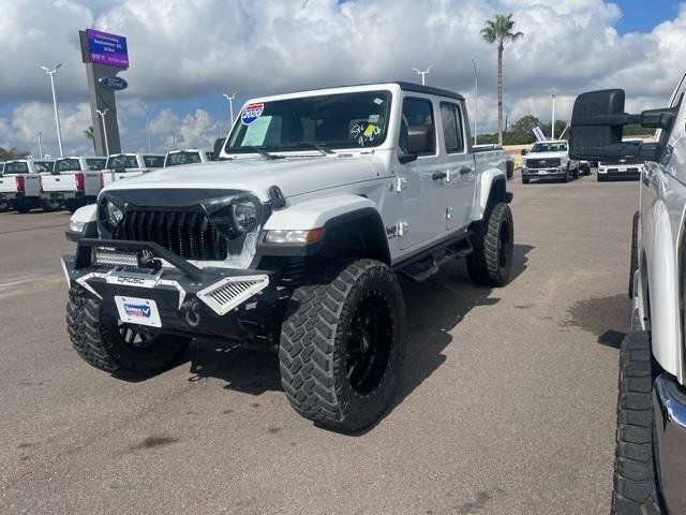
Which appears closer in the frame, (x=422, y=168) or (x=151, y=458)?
(x=151, y=458)

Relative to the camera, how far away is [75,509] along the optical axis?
2678 millimetres

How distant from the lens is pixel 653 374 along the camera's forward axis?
1933 millimetres

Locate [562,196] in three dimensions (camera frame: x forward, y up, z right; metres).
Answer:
(18.20, 1.94, 7.03)

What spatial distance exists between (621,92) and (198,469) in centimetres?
271

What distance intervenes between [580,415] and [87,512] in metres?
2.71

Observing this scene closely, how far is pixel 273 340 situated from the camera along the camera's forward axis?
332 centimetres

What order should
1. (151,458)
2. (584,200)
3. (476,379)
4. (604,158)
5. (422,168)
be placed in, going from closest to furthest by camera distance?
(604,158)
(151,458)
(476,379)
(422,168)
(584,200)

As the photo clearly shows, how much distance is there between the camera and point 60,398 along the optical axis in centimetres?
391

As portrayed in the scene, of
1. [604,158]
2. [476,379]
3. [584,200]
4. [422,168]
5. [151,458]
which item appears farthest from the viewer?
[584,200]

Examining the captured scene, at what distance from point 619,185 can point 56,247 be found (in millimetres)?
19664

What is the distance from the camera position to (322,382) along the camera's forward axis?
3021 mm

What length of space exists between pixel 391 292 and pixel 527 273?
13.8 ft

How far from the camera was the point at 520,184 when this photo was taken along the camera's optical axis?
25766 millimetres

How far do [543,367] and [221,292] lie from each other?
8.23 feet

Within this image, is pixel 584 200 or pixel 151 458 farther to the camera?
pixel 584 200

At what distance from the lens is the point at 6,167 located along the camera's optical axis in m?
21.3

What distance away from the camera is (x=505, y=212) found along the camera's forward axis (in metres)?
6.58

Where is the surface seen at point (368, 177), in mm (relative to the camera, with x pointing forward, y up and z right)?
(3879, 546, 172)

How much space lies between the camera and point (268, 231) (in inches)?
115

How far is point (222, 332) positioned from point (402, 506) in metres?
1.27

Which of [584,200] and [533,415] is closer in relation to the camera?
[533,415]

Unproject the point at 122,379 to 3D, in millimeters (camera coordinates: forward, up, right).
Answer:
(4188, -898, -1626)
